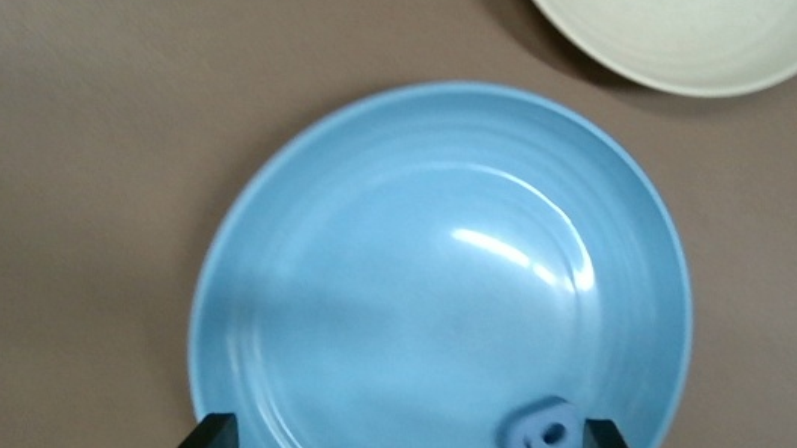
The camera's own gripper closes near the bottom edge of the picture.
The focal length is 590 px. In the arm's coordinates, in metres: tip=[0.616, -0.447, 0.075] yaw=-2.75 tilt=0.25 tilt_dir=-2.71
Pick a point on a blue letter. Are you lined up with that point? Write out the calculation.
Blue letter: pixel (536, 430)
Spot straight below the gripper: (375, 363)
Offset right in the image ≈ 0.067 m
Offset up in the image ≈ -0.034 m
Image right, in the arm's axes = (cos(yaw), sin(yaw)) = (cos(-2.75), sin(-2.75)) = (-0.924, -0.382)
Image up, in the arm's axes = (-sin(yaw), cos(yaw)) = (0.382, -0.924)
Move = offset right * image right + offset up * image up = 0.067 * (-0.924, -0.382) + (-0.034) * (0.382, -0.924) = (-0.075, 0.006) m
Target = tip + move = (0.616, -0.447) + (-0.075, 0.006) = (0.541, -0.441) m
Distance to move = sqrt((-0.075)^2 + 0.006^2) = 0.075 m
Lined up (within 0.02 m)? 0.075 >= 0.02, so no
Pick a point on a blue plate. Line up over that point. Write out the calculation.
Blue plate: pixel (338, 311)
Spot straight below the gripper: (375, 363)
Offset right in the image ≈ -0.015 m
Offset up in the image ≈ 0.024 m
Image right, in the arm's axes = (cos(yaw), sin(yaw)) = (cos(-2.75), sin(-2.75)) = (-0.924, -0.382)
Image up, in the arm's axes = (-sin(yaw), cos(yaw)) = (0.382, -0.924)
Move = offset right * image right + offset up * image up = -0.015 * (-0.924, -0.382) + 0.024 * (0.382, -0.924) = (0.023, -0.016) m
Target = tip + move = (0.616, -0.447) + (0.023, -0.016) = (0.639, -0.463) m
Distance to move = sqrt(0.023^2 + (-0.016)^2) = 0.028 m
Lined up before the move (within 0.02 m)? 0.028 >= 0.02, so no
